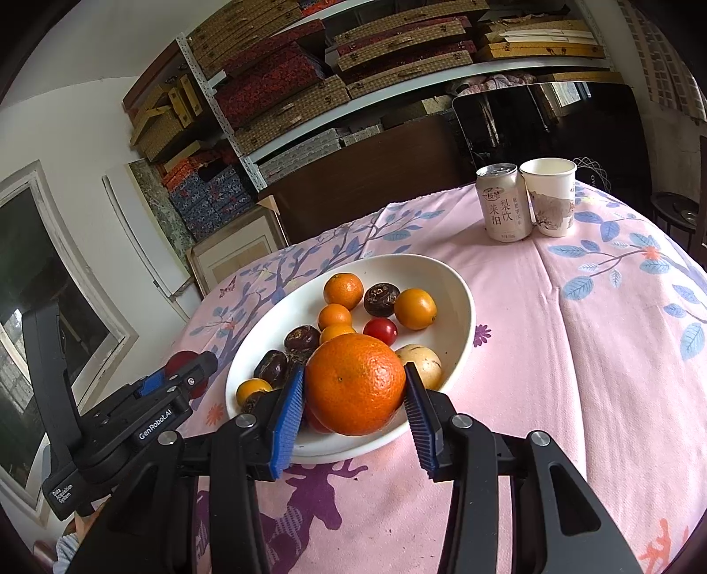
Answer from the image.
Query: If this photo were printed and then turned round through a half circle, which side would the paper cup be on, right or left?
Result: left
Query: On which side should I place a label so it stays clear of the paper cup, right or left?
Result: left
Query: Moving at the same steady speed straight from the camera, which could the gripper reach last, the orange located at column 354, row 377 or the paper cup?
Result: the paper cup
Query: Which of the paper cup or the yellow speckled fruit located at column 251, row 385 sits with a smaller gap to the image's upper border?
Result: the paper cup
